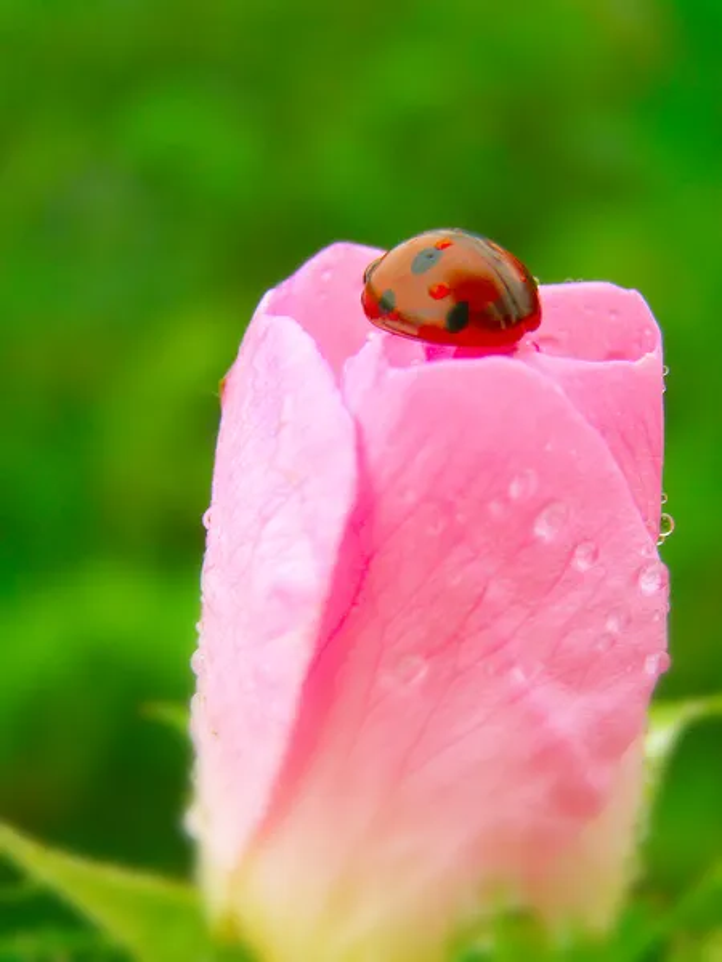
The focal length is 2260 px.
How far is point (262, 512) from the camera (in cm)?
8.5
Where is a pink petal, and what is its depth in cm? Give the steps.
Pixel: (462, 661)
Edges: (371, 954), (544, 377)
Size in pixels = sqrt((544 - 371)^2 + (954 - 377)^2) = 602 px
Actual size: about 2.3 cm
Depth = focal length * actual size / size in pixels = 2260 * 2.3 / 602 = 8.6 cm
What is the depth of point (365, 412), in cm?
8.4
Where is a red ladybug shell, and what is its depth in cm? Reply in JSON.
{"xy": [451, 291], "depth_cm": 8.7}
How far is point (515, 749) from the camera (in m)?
0.09
